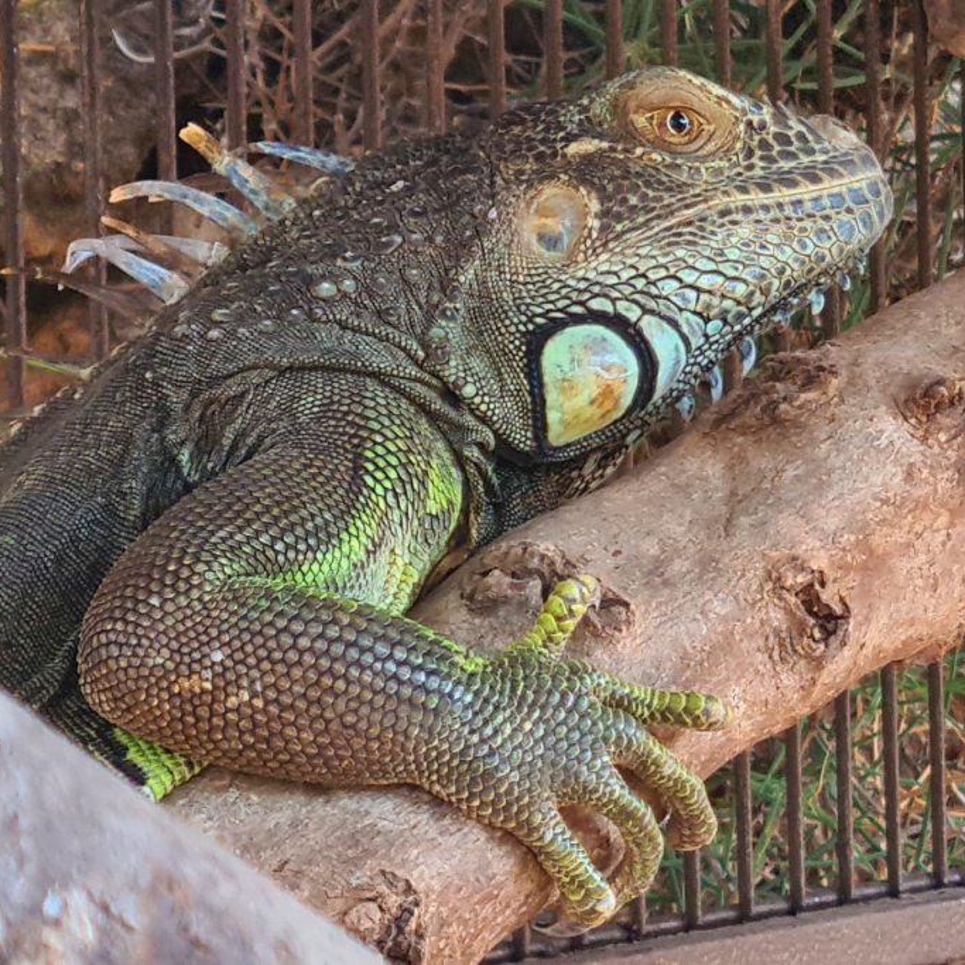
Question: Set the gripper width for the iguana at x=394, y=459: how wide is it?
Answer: I'd estimate 14.0 centimeters.

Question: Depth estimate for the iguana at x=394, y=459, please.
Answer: It's roughly 32.6 centimeters from the lens.

